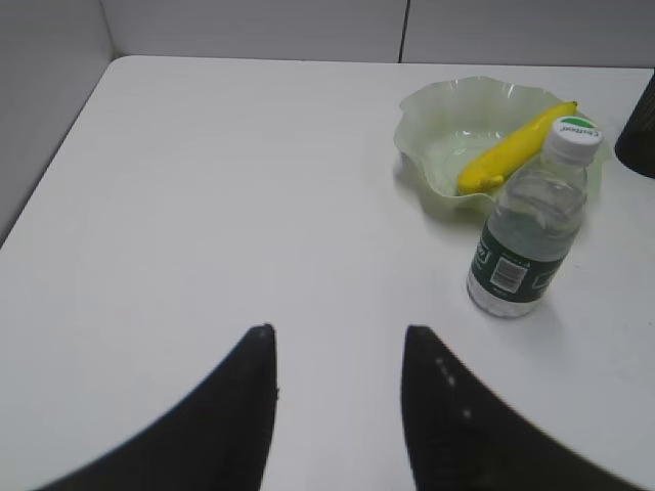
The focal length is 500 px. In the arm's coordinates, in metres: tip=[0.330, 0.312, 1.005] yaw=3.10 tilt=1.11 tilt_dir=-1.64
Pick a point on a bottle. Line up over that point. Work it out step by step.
Bottle: pixel (527, 235)
Going straight down, the gripper lands: below the picture
Error right in the picture ~ 0.142 m
Error up in the picture ~ 0.177 m
Picture right, in the arm's axes = (cos(yaw), sin(yaw)) = (cos(3.10), sin(3.10)) = (-0.999, 0.042)
Picture up, in the arm's axes = (-sin(yaw), cos(yaw)) = (-0.042, -0.999)
Move = error right * picture right + error up * picture up = 0.142 * (-0.999, 0.042) + 0.177 * (-0.042, -0.999) = (-0.149, -0.171) m
Target = tip + move = (0.330, 0.312) + (-0.149, -0.171) = (0.181, 0.141) m
Distance to move = sqrt((-0.149)**2 + (-0.171)**2) = 0.227 m
Lined up before moving (within 0.02 m)? 0.227 >= 0.02, so no
